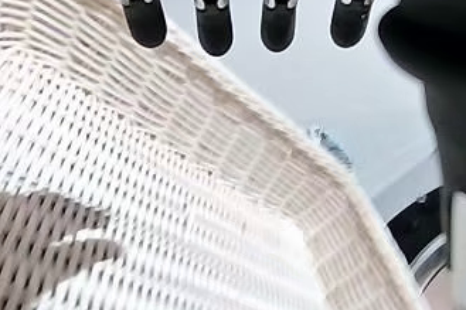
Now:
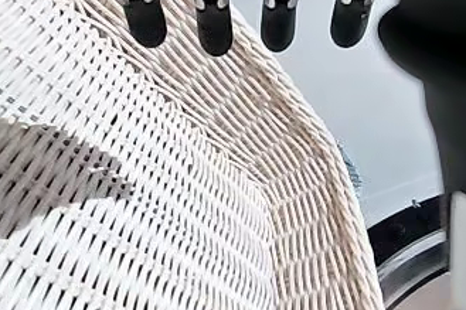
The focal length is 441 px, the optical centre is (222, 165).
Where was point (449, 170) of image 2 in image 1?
on the gripper
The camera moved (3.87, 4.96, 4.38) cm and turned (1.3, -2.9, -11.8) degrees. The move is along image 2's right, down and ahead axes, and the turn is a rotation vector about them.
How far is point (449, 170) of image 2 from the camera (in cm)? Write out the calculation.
Match in image 1: it moves with the camera, so can't triangulate
Estimated depth ~ 6.5 cm
